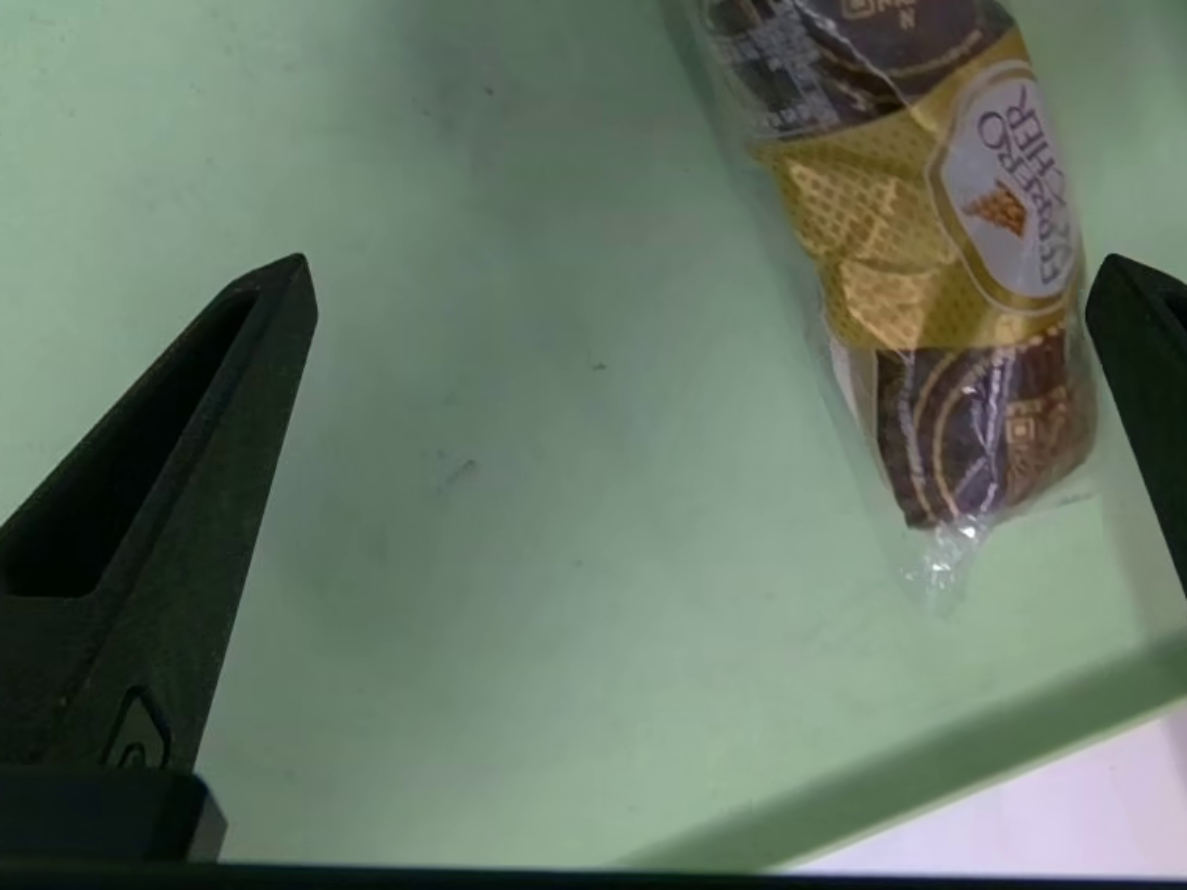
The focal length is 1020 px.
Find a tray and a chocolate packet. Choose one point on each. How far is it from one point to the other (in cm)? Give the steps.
Tray: pixel (591, 657), depth: about 20.7 cm
Chocolate packet: pixel (862, 39), depth: about 13.7 cm
Difference across the image: about 11.2 cm
Depth difference = 20.7 - 13.7 = 7.0 cm
Distance = sqrt(difference across the image^2 + depth difference^2) = sqrt(11.2^2 + 7.0^2) = 13.2 cm
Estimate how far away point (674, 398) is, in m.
0.189
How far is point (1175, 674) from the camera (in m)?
0.214
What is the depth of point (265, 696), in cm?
20.4
